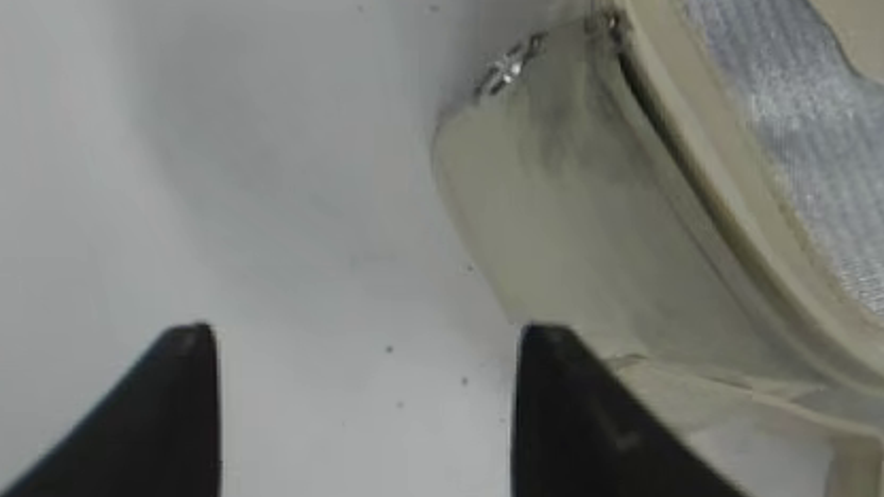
If the hand keeps moving straight where it points, how far until the fingertips are level with the bag at pixel (770, 179) in cm? -> 13.3
How far is the bag at pixel (770, 179) laterally from where the fingertips are in cm? -> 9.9 right
